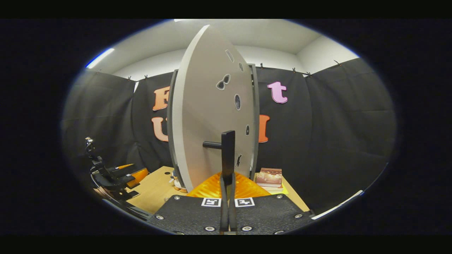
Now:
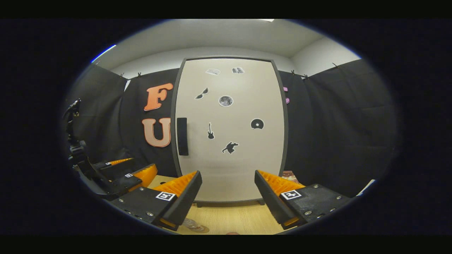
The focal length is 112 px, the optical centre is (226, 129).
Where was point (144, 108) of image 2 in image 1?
[153, 108]
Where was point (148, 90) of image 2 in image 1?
[155, 92]
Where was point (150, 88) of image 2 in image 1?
[157, 90]
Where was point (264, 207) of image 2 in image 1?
hidden
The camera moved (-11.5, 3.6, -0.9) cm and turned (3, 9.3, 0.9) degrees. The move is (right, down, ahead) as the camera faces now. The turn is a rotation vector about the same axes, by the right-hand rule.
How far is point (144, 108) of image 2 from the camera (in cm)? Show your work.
Match in image 1: (153, 108)
Lens distortion: too large to triangulate
Estimated depth: about 74.4 cm
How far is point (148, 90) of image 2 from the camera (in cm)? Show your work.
Match in image 1: (155, 92)
Lens distortion: too large to triangulate
Estimated depth: about 75.3 cm
